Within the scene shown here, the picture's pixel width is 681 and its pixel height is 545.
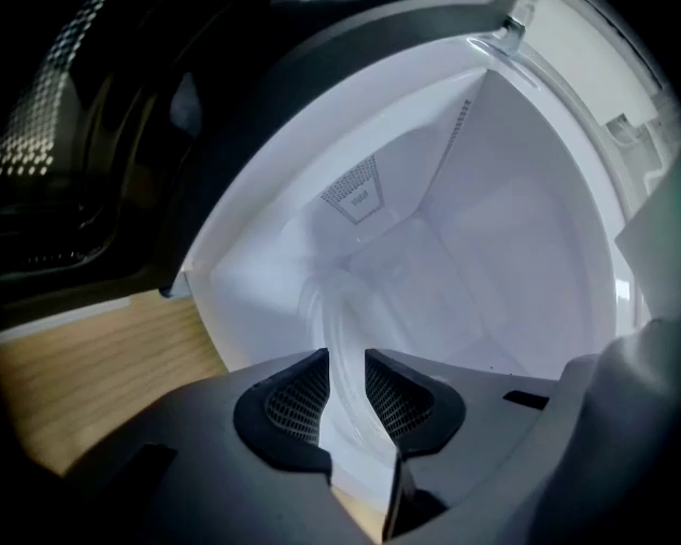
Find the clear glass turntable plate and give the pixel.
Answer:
(328, 313)

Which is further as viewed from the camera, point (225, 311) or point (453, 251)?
point (453, 251)

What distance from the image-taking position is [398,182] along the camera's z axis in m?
0.16

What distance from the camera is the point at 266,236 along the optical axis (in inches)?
3.00

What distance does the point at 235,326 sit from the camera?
82 millimetres

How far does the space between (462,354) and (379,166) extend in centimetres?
36.0

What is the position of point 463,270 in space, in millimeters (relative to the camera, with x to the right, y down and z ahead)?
(207, -2, 235)

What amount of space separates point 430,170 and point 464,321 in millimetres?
273

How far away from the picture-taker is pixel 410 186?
0.551 ft

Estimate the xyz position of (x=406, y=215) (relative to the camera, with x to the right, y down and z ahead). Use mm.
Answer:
(112, -97, 257)

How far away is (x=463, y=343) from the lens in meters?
0.26

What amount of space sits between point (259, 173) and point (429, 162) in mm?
136

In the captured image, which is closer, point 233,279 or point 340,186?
point 233,279

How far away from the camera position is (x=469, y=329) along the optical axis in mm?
253

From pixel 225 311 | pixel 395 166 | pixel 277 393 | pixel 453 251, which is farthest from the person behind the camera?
pixel 453 251

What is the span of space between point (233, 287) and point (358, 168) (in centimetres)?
12.2

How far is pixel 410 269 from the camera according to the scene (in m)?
0.28

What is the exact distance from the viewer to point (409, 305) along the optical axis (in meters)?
0.29
